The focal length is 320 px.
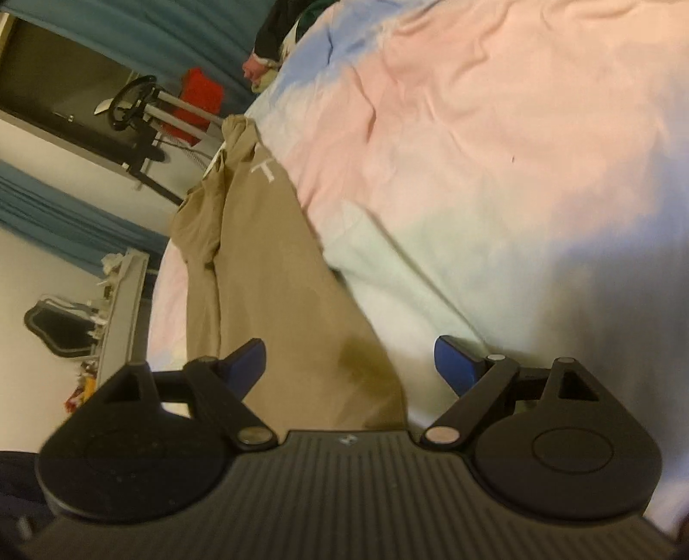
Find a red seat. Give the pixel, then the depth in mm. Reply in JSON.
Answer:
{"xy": [198, 103], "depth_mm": 1077}

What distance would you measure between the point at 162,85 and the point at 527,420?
66.61 inches

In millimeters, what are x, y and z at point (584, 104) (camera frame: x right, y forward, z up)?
(126, 120, 88)

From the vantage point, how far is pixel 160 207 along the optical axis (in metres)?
1.736

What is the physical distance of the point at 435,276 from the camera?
0.164 metres

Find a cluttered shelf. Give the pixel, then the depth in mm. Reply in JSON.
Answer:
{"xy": [120, 301], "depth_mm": 1385}

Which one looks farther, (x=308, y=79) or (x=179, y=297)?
(x=179, y=297)

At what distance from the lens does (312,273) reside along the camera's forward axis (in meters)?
0.229

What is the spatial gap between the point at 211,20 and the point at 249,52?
0.917 feet

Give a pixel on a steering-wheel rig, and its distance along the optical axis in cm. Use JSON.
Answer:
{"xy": [133, 101], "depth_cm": 87.6}

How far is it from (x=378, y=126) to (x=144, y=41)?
1.593 metres

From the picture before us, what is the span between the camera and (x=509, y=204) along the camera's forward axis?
0.144 metres

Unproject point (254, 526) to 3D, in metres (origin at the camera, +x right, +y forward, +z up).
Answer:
(-0.014, 0.034, -0.038)

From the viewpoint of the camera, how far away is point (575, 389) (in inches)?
2.79

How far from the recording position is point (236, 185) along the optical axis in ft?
1.328

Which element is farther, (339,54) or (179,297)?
(179,297)

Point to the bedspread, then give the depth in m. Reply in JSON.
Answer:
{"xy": [495, 150], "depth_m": 0.160}

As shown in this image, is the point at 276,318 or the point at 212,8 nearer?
the point at 276,318

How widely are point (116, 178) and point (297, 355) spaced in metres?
1.972

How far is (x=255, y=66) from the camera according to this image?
3.674 feet

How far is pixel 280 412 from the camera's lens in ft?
0.662
